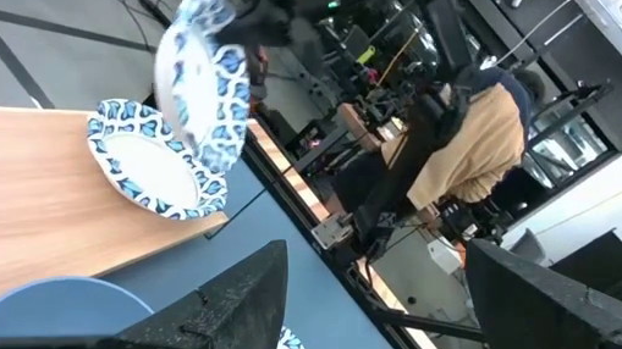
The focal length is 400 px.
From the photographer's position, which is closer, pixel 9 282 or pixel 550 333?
pixel 550 333

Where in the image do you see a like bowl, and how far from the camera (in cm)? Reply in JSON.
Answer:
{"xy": [148, 166], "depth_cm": 49.2}

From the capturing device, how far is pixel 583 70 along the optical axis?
153.04 inches

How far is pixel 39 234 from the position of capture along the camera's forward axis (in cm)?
36.0

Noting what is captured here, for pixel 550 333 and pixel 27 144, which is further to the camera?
pixel 27 144

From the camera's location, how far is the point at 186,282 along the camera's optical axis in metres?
0.505

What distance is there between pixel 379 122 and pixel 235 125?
61.47 inches

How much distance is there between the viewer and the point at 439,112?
2.008ft

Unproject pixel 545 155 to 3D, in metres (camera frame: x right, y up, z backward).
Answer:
(2.524, 0.206, -4.060)

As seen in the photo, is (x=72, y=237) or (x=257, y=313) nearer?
(x=257, y=313)

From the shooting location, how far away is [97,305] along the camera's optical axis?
1.127 feet

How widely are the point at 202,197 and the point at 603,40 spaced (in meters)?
4.737

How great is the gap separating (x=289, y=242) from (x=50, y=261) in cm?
44.2

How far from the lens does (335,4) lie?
1.414ft

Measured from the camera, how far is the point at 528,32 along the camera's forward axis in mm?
3994

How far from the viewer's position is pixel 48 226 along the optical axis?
0.371 metres

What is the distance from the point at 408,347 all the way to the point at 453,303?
279.0 centimetres

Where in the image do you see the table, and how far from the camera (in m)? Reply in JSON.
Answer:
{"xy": [21, 198], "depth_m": 0.371}

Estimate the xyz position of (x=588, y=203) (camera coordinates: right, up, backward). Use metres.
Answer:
(2.825, -0.290, -3.784)
